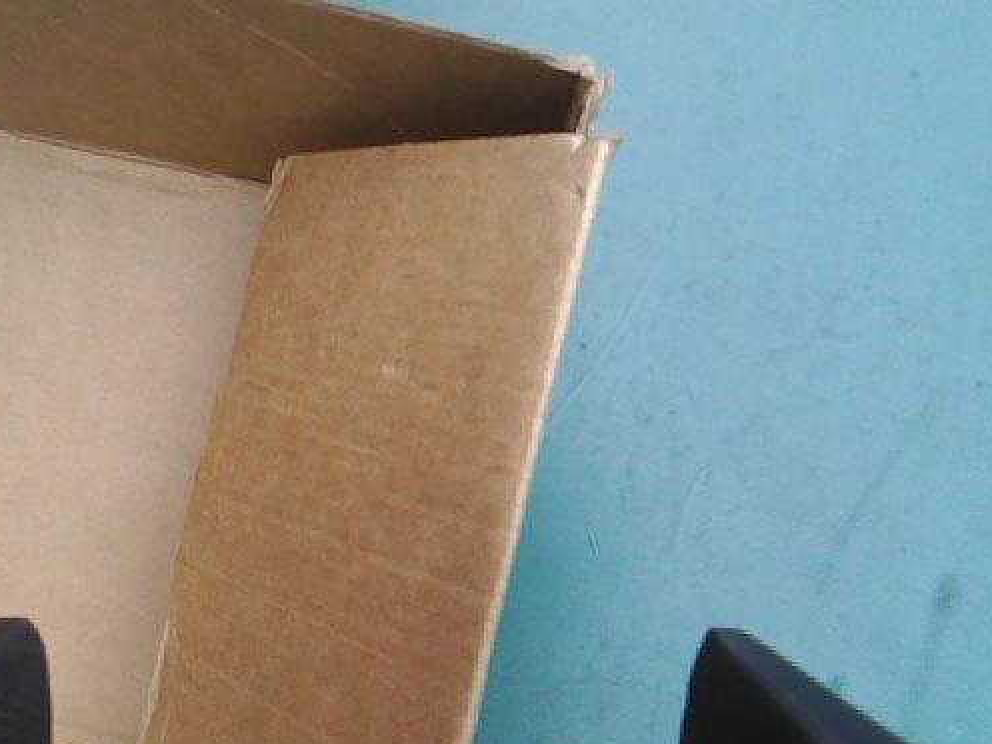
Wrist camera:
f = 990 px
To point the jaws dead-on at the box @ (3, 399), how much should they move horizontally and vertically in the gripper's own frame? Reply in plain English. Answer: It's 0.108 meters left and 0.022 meters down in the gripper's frame.
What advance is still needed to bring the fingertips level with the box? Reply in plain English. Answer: About 0.179 meters along the axis.
